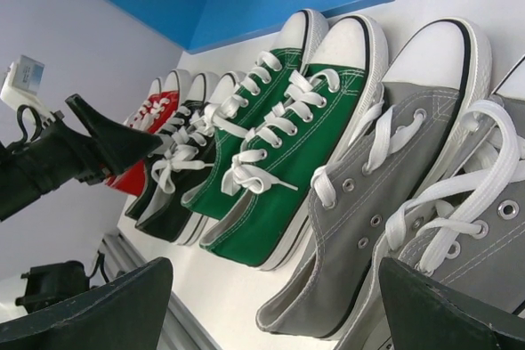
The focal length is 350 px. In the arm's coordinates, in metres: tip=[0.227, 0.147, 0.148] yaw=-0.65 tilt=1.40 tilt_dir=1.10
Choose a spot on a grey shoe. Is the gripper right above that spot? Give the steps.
Grey shoe: at (439, 73)
Spot straight below the gripper: (365, 292)
Offset right in the picture ≈ 0.061 m
Offset up in the picture ≈ 0.137 m
Picture right, in the arm's axes = (cos(yaw), sin(yaw)) = (cos(-0.65), sin(-0.65)) = (0.796, -0.605)
Picture up, in the arm's axes = (-sin(yaw), cos(yaw)) = (0.605, 0.796)
Move = offset right × picture right + offset up × picture up = 0.061 × (0.796, -0.605) + 0.137 × (0.605, 0.796) = (0.131, 0.072) m
Target = tip + move = (0.227, 0.147) + (0.131, 0.072) = (0.358, 0.219) m
Length of the move = √(0.131² + 0.072²) = 0.149 m
Lined up (within 0.02 m)? 0.149 ≥ 0.02, so no
